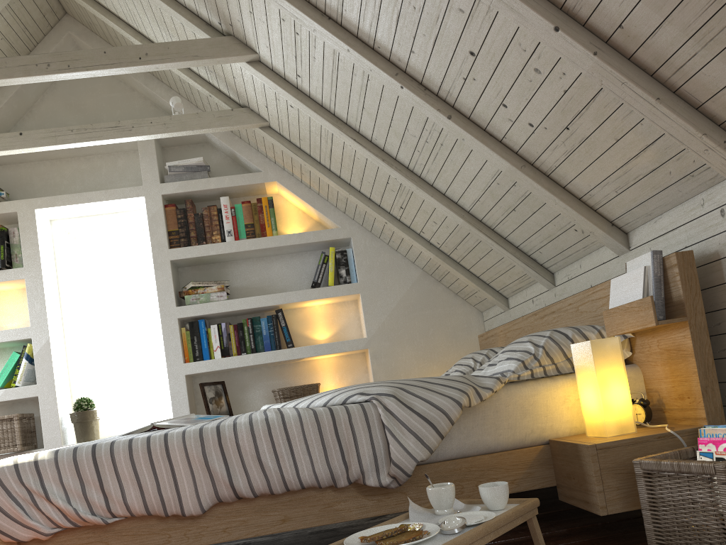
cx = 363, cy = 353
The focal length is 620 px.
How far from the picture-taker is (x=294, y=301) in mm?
3554

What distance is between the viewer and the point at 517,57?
157 cm

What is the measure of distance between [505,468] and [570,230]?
0.91 meters

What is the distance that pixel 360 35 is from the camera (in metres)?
1.92

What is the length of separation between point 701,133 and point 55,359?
10.7ft

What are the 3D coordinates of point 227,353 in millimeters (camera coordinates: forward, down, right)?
(3537, -3, -766)

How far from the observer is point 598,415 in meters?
1.60

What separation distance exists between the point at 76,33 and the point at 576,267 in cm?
313

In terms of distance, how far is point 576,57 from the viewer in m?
1.39

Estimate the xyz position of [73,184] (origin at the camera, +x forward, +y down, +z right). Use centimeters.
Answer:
(371, -100, -172)

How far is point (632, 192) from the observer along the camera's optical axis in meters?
1.76

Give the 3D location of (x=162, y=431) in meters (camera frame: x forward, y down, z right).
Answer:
(1.81, 0.22, -0.58)

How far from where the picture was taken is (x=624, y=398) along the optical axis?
1.60 meters

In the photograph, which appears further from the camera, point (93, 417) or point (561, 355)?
point (93, 417)

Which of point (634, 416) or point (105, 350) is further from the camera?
point (105, 350)

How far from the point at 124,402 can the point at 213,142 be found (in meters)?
1.65

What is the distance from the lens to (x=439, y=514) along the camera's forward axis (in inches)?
55.1

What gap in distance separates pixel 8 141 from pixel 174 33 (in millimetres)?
950

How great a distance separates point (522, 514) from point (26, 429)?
305 centimetres

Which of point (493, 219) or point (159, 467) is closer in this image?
point (159, 467)

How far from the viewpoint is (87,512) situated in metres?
1.59

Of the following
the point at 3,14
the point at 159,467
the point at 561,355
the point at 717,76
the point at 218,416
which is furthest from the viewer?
the point at 3,14

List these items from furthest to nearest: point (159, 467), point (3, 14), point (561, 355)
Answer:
point (3, 14), point (561, 355), point (159, 467)
